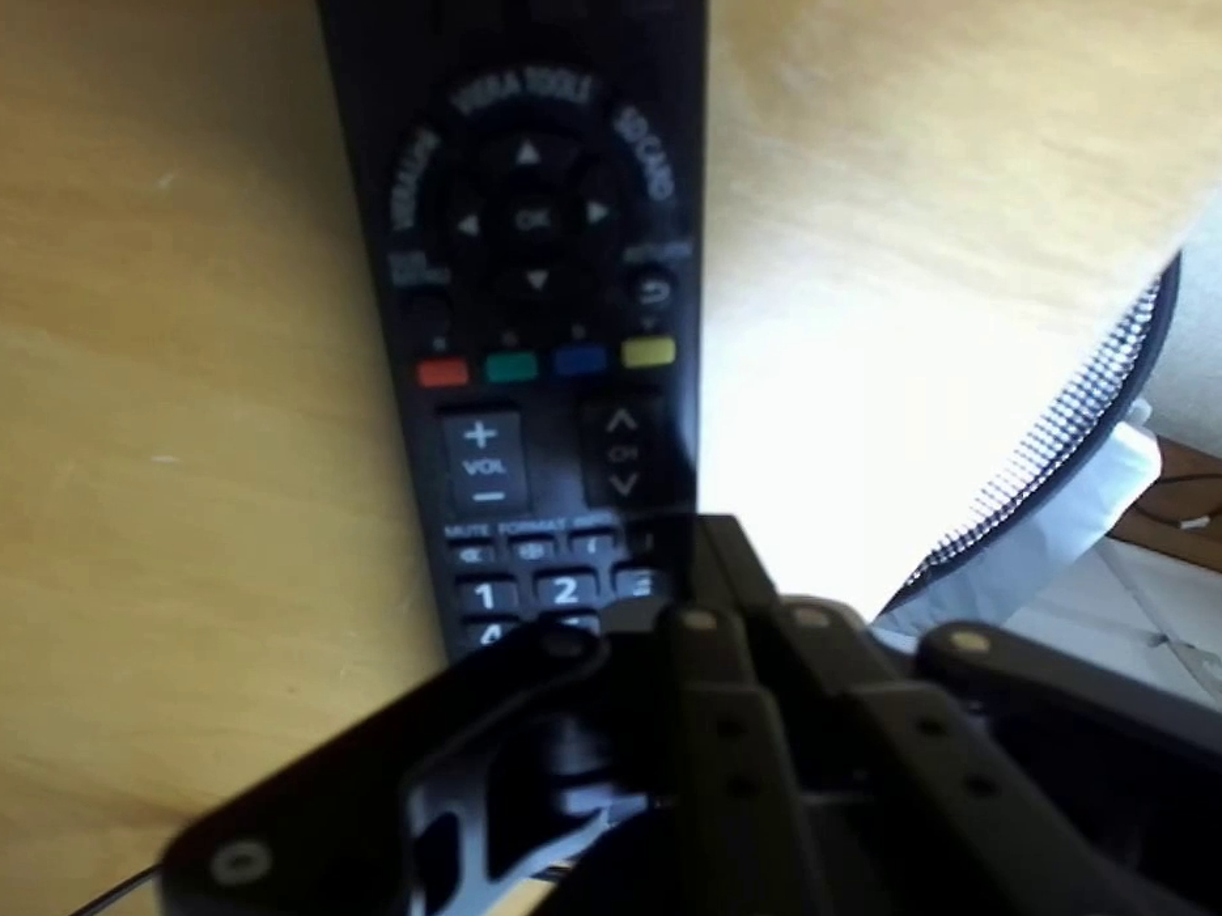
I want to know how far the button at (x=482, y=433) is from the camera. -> Depth: 15.9 centimeters.
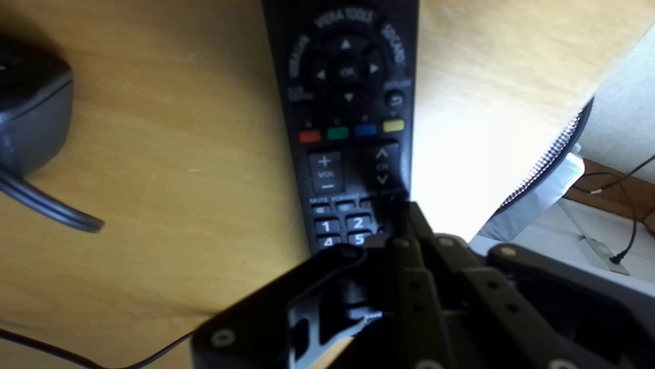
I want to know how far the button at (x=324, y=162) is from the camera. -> Depth: 15.6 centimeters.
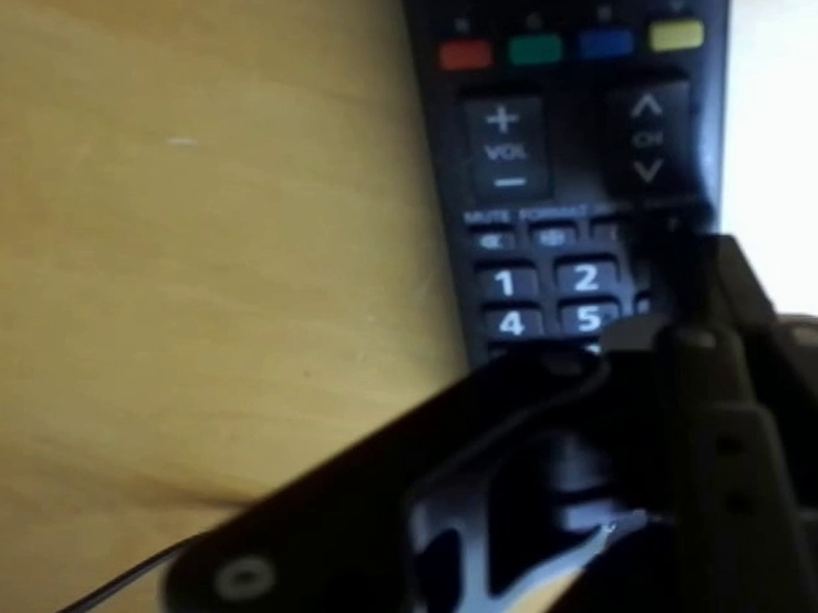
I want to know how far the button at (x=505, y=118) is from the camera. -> Depth: 15.6 centimeters.
